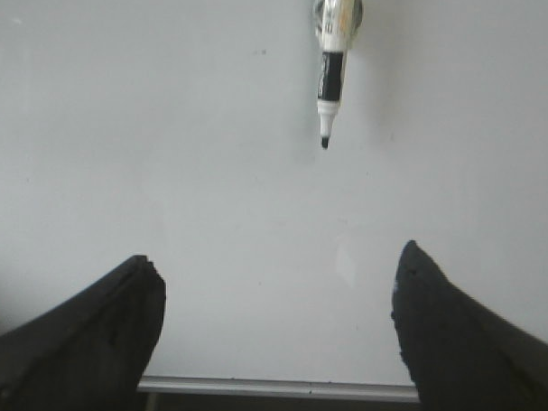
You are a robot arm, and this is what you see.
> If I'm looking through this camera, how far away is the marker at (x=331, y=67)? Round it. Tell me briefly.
0.26 m, roughly.
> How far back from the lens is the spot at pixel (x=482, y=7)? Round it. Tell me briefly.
Somewhere near 0.27 m.
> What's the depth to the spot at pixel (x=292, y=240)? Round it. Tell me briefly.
Roughly 0.34 m from the viewpoint.
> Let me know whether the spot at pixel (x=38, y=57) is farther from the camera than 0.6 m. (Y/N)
N
